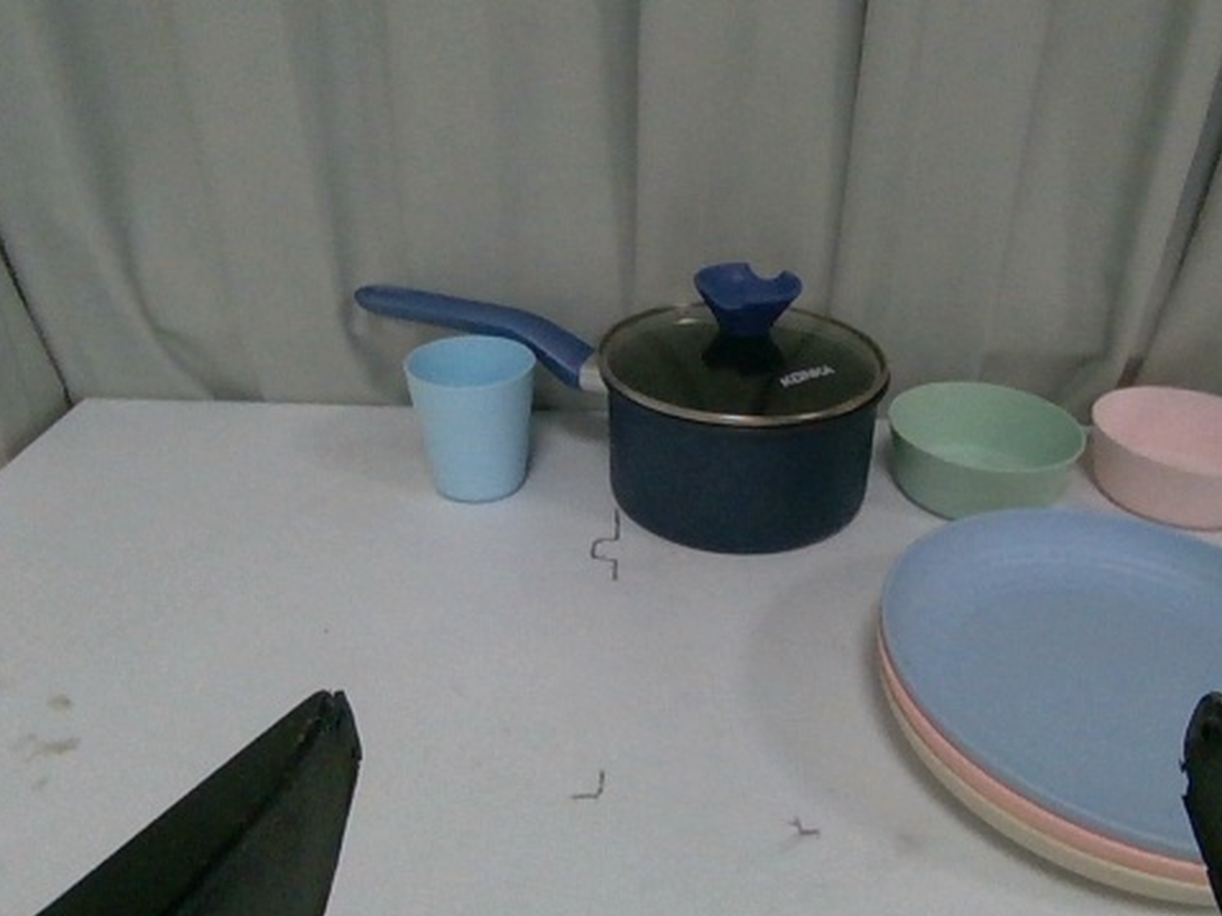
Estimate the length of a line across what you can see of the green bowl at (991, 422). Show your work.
Physical span: about 11.2 cm
Edges: (891, 450), (1082, 450)
Apparent span = 1082 - 891 = 191 px
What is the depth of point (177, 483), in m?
0.637
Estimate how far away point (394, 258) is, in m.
0.651
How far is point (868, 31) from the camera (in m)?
0.556
